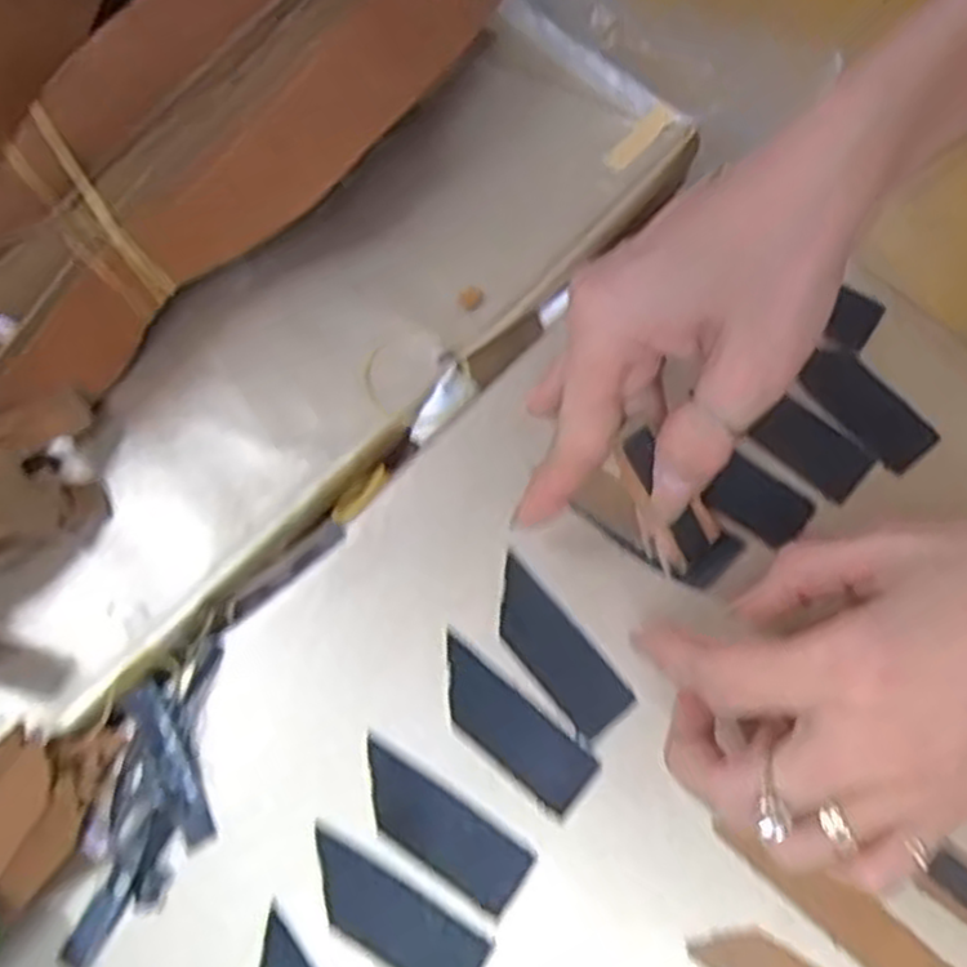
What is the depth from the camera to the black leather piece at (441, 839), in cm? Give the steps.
Edges: (367, 744), (533, 868)
Physical size across the view ≈ 6.5 cm
Size in pixels = √((533 - 367)² + (868 - 744)²) = 207 px
Focal length ≈ 960 px
Depth = focal length × physical size / size in pixels = 960 × 6.5 / 207 = 30.1 cm
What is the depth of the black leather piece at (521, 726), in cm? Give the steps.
Edges: (446, 638), (597, 771)
Physical size across the view ≈ 6.5 cm
Size in pixels = √((597 - 446)² + (771 - 638)²) = 201 px
Depth = focal length × physical size / size in pixels = 960 × 6.5 / 201 = 31.0 cm
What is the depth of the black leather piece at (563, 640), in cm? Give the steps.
Edges: (506, 558), (632, 708)
Physical size across the view ≈ 6.5 cm
Size in pixels = √((632 - 506)² + (708 - 558)²) = 196 px
Depth = focal length × physical size / size in pixels = 960 × 6.5 / 196 = 31.8 cm
